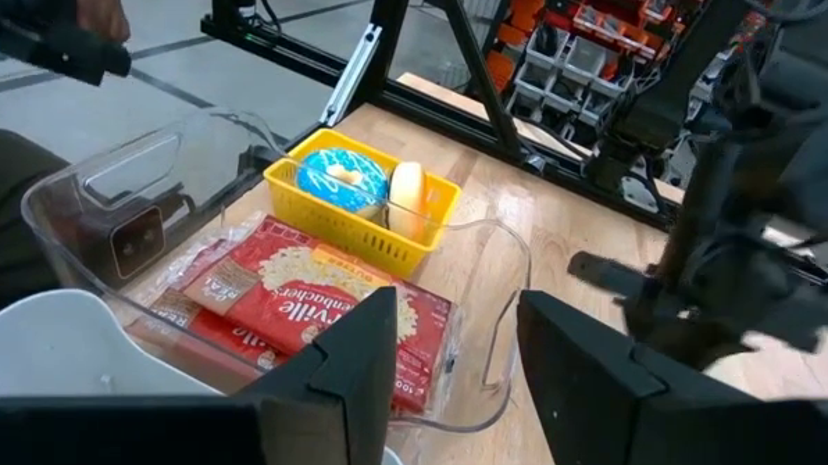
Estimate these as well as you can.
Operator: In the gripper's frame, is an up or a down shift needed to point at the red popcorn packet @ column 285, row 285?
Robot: down
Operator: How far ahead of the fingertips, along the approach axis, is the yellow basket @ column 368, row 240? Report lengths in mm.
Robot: 241 mm
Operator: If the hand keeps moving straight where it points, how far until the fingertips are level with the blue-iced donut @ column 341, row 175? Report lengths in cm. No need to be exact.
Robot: 28 cm
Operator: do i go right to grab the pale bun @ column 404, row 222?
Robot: no
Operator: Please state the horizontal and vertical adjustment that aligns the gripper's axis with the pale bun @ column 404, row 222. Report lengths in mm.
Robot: left by 17 mm / down by 71 mm
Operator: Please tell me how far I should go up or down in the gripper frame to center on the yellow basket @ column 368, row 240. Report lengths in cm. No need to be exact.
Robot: down by 8 cm
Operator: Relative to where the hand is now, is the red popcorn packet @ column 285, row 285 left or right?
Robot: left
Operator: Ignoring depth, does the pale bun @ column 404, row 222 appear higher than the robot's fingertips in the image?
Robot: yes
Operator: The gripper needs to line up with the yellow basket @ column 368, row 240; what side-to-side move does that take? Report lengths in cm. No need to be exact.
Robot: left by 5 cm
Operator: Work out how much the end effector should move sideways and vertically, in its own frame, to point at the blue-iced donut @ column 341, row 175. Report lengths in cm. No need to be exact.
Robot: left by 7 cm / down by 4 cm
